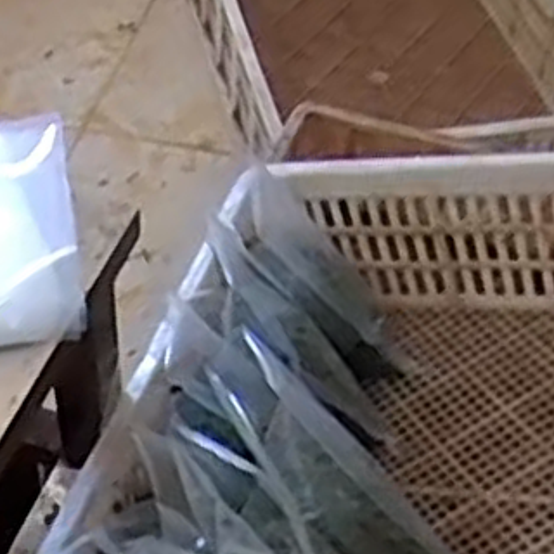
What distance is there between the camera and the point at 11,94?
149.3cm

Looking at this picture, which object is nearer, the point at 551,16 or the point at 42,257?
the point at 42,257

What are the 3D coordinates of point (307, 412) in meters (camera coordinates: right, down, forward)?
(0.019, 0.086, 0.726)

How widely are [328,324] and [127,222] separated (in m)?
0.254

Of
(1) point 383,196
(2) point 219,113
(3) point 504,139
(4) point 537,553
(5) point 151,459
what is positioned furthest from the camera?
(2) point 219,113

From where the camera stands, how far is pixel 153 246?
1.323 metres

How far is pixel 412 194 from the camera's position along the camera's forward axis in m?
0.958

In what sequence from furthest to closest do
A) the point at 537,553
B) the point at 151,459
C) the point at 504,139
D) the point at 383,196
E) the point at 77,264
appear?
the point at 504,139, the point at 383,196, the point at 537,553, the point at 151,459, the point at 77,264

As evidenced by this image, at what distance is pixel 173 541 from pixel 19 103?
0.899 meters

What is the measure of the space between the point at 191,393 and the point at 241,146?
0.674 metres

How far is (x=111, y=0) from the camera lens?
5.381ft

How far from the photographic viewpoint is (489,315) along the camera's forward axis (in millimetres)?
1017

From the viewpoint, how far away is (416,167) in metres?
0.941

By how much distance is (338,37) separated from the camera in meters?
1.593

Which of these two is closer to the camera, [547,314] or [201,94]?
[547,314]

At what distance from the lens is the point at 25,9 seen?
1617mm

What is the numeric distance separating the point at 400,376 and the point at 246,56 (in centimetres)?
49.7

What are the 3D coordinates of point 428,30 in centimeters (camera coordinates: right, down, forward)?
(20.7, -33.9, 160.5)

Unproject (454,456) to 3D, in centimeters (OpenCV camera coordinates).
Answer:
(14.2, 14.4, 92.3)

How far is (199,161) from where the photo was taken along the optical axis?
1408 mm

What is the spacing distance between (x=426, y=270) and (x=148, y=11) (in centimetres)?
77.2

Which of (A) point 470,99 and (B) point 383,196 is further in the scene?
(A) point 470,99

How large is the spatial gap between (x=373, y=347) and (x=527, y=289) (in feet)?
0.463
